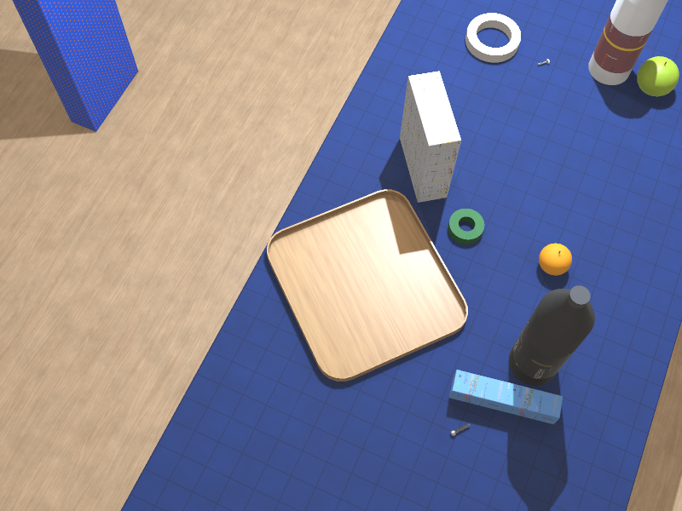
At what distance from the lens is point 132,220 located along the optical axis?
2.448 metres

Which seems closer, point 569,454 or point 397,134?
point 569,454

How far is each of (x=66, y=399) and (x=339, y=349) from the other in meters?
1.042

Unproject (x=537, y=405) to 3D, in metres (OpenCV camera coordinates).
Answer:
(0.335, 0.256, 1.417)

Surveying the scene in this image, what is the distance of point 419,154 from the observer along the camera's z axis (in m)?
1.537

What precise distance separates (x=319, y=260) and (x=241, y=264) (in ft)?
2.791

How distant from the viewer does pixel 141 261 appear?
7.845ft

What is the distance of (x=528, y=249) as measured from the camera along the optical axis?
5.233 feet

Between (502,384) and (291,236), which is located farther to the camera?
(291,236)

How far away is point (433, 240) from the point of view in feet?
5.250

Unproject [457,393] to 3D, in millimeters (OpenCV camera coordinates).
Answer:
(201, 239, 1435)

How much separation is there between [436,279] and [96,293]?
1171 mm

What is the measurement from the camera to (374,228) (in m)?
1.606

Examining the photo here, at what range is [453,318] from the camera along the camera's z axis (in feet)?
5.013

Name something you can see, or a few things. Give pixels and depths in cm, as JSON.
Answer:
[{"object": "tray", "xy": [366, 284], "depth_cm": 155.5}]

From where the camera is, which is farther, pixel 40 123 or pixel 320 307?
pixel 40 123

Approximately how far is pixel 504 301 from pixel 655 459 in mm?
920

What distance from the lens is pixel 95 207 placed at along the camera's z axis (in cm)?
246.5
